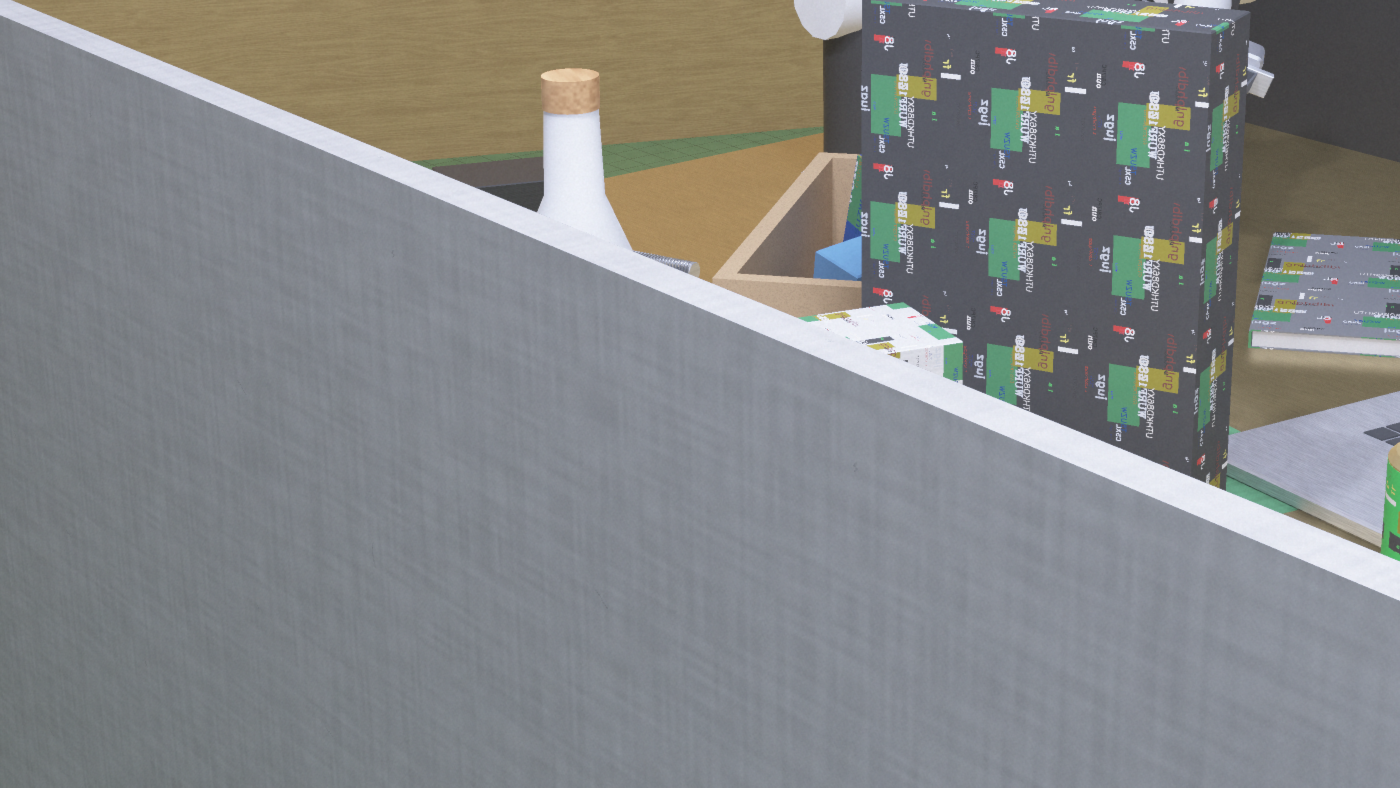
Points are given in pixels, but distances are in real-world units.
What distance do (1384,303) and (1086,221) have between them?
0.550 meters

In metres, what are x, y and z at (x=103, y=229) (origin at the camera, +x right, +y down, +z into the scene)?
(-0.311, -0.086, 1.403)

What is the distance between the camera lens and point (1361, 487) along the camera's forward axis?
159.4 centimetres

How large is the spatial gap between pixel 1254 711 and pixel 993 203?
718 millimetres

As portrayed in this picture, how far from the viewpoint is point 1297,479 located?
160.8cm

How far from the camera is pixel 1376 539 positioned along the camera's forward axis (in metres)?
1.538

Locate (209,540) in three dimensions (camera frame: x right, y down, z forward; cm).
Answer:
(-25.2, 7.5, 137.8)

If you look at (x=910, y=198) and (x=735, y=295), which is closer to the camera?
(x=735, y=295)

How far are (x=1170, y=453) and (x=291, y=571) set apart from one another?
1.577ft

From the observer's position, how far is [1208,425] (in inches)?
57.67

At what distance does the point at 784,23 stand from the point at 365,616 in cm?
405.8

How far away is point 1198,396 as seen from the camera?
1.443m

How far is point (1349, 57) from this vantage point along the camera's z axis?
7.639 feet

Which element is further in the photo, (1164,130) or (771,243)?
(771,243)

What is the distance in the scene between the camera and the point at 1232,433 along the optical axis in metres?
1.714

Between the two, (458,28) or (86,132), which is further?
(458,28)

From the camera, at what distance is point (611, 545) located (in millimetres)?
1048

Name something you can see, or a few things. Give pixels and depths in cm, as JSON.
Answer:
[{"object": "box", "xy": [1065, 205], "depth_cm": 144.1}]
